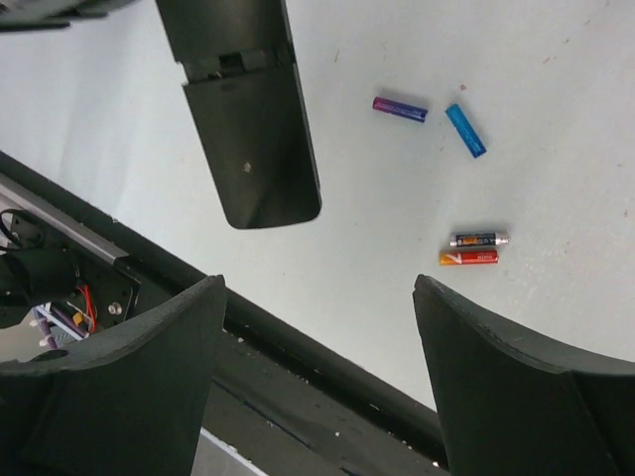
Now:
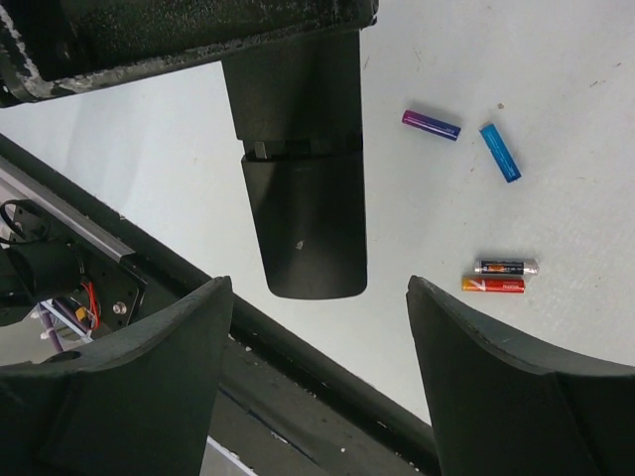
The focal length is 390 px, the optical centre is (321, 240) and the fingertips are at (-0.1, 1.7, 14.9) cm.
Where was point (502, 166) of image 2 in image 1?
[468, 142]
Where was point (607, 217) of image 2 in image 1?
[569, 185]
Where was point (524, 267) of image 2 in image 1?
[496, 237]
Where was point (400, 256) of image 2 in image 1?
[380, 237]
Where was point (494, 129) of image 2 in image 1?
[458, 108]
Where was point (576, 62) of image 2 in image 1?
[529, 41]
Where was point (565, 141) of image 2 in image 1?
[524, 115]
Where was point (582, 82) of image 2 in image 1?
[536, 59]
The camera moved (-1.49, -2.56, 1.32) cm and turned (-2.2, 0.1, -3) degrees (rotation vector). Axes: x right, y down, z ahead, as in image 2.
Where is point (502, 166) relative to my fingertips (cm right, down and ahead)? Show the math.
Same point in image 1: (468, 142)
Lens distortion: small
Corrected for the turn = (468, 142) rotated by (2.2, -0.1, 3) degrees = (474, 134)
Disparity in y = 134 - 166 = -32 px
Pixels from centre = 134 - 240 = -106 px
Depth = (focal length * move down - pixels from centre * move ahead) / disparity = (390 * (-2.56) - (-106) * 1.32) / (-32) = (-998.4 - (-139.92)) / (-32) = -858.48 / (-32) = 26.8 cm
Right of the camera = (x - centre x) * depth / focal length = (502 - 321) * 26.8 / 390 = 12.4 cm
Down from the camera = (y - centre y) * depth / focal length = (166 - 240) * 26.8 / 390 = -5.1 cm
Offset = (right, down, depth) - fingertips = (12.4, -5.1, 26.8) - (-0.1, 1.7, 14.9) = (12.5, -6.8, 11.9) cm
Would the fingertips close on that exact spot? no
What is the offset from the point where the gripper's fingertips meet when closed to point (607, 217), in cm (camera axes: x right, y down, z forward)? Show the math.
Same point in image 1: (569, 185)
Lens distortion: small
Corrected for the turn = (569, 185) rotated by (2.2, -0.1, 3) degrees = (572, 183)
Disparity in x = 572 - 607 = -35 px
Pixels from centre = 572 - 321 = 251 px
Depth = (focal length * move right - pixels from centre * move ahead) / disparity = (390 * (-1.49) - 251 * 1.32) / (-35) = (-581.1 - 331.32) / (-35) = -912.42 / (-35) = 26.1 cm
Right of the camera: about 19.5 cm
Down from the camera: about -1.6 cm
Offset = (right, down, depth) - fingertips = (19.5, -1.6, 26.1) - (-0.1, 1.7, 14.9) = (19.6, -3.3, 11.2) cm
Would the fingertips close on that exact spot? no
